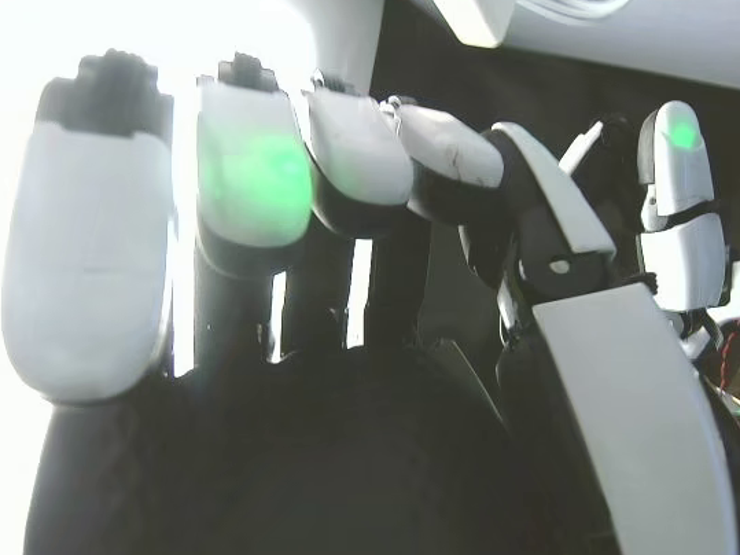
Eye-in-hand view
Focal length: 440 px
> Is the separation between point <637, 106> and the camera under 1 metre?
yes
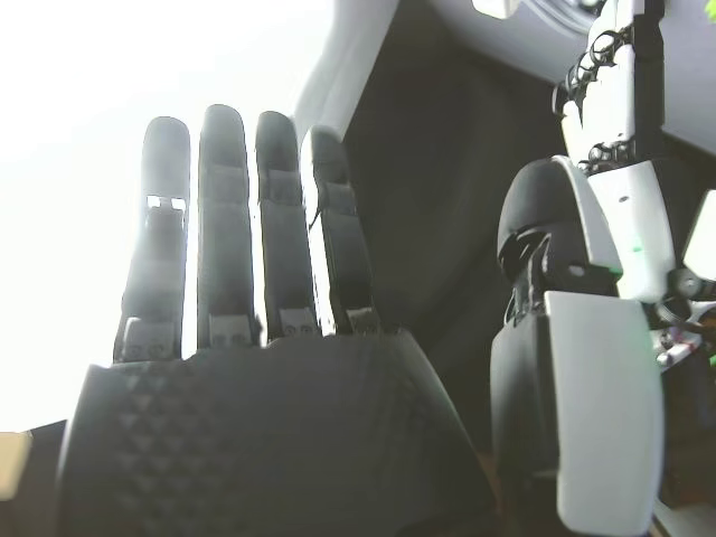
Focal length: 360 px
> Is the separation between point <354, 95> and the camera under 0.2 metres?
no
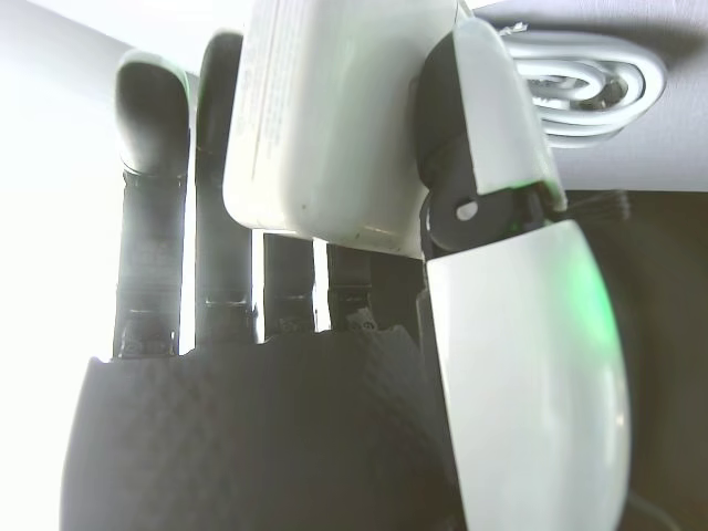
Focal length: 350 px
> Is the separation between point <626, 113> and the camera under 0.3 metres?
yes
